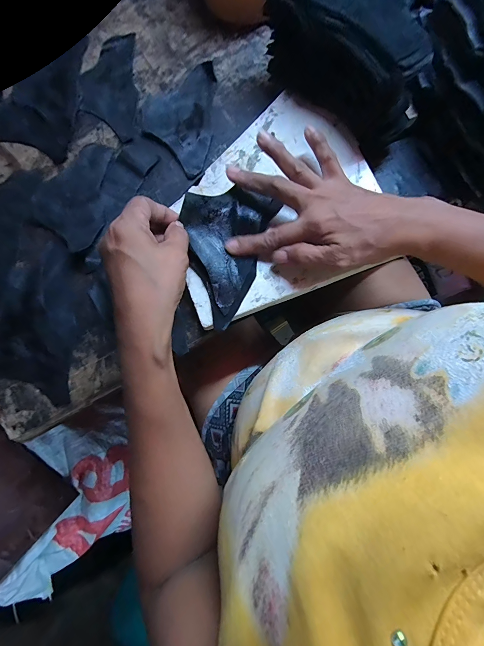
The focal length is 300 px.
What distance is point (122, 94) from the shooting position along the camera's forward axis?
351 mm

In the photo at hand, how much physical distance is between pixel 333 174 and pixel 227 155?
0.115m

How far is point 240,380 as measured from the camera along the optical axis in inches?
14.57

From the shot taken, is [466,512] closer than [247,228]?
Yes

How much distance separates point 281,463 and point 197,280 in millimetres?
187

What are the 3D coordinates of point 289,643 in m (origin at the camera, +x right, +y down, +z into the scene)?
(0.019, 0.126, 0.117)

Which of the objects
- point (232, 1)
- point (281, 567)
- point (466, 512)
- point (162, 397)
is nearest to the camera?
point (466, 512)

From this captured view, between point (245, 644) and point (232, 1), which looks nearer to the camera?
point (245, 644)

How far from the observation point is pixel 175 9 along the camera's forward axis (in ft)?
1.232

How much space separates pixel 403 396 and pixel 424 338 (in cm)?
3.8

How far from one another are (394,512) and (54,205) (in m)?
0.393

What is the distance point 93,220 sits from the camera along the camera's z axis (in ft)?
1.051

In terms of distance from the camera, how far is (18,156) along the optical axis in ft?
1.122

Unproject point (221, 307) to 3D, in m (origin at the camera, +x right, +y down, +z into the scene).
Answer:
(-0.020, -0.015, 0.283)

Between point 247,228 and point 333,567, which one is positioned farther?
point 247,228

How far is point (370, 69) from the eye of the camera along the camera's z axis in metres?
0.255

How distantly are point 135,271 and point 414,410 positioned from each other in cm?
19.5

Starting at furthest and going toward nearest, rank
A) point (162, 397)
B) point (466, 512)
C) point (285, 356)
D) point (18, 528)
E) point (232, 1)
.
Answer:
1. point (18, 528)
2. point (232, 1)
3. point (285, 356)
4. point (162, 397)
5. point (466, 512)

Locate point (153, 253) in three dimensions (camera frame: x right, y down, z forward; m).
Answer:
(-0.067, -0.052, 0.225)

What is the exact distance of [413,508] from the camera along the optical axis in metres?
0.119

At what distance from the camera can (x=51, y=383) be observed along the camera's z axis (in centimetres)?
29.5

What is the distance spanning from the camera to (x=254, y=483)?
0.555 feet

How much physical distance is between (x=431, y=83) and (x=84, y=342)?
17.12 inches
